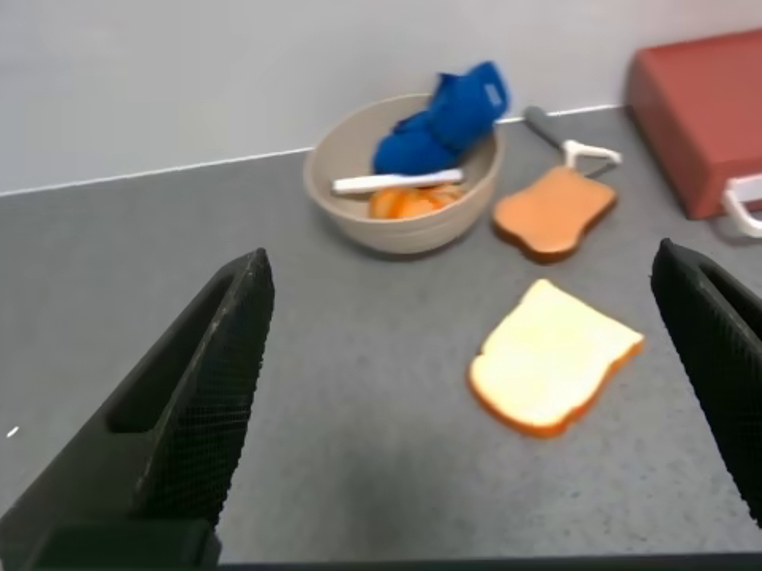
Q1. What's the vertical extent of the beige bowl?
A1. I'd say 4 inches.

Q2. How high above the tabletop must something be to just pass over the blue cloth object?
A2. Its top is 5 inches up.

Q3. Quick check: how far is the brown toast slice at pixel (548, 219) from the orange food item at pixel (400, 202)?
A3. That's roughly 6 inches.

